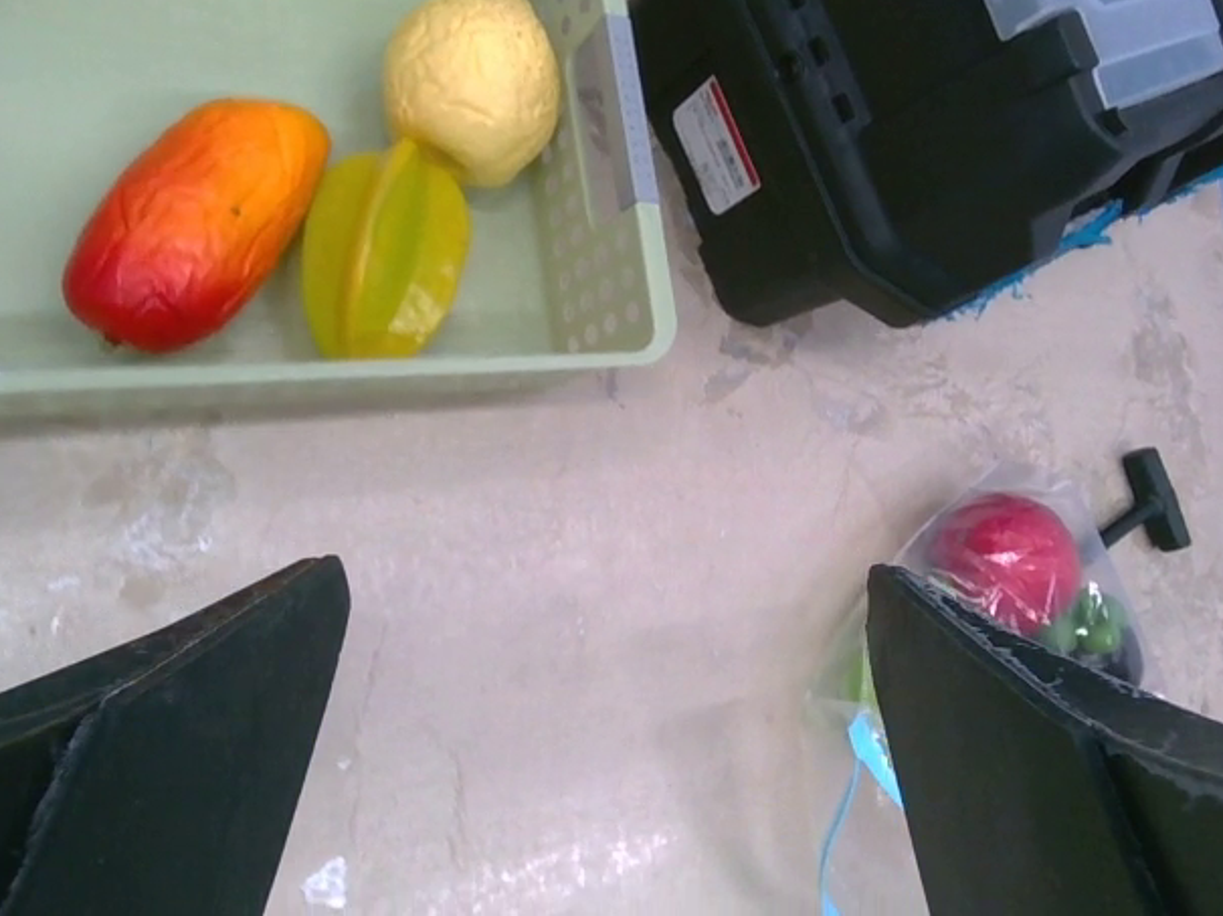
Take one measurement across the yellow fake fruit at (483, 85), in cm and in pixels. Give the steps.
Actual span ≈ 6.9 cm
Edge pixels: (389, 117), (556, 61)
Apparent span = √((556 − 389)² + (117 − 61)²) = 176 px
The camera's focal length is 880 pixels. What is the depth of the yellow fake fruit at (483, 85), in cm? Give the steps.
Distance from the camera = focal length × actual span / apparent span = 880 × 6.9 / 176 = 34.5 cm
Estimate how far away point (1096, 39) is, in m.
0.292
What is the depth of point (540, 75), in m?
0.345
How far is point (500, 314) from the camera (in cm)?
38.9
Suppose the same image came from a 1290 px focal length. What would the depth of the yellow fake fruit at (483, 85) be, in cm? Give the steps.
Distance from the camera = focal length × actual span / apparent span = 1290 × 6.9 / 176 = 50.6 cm
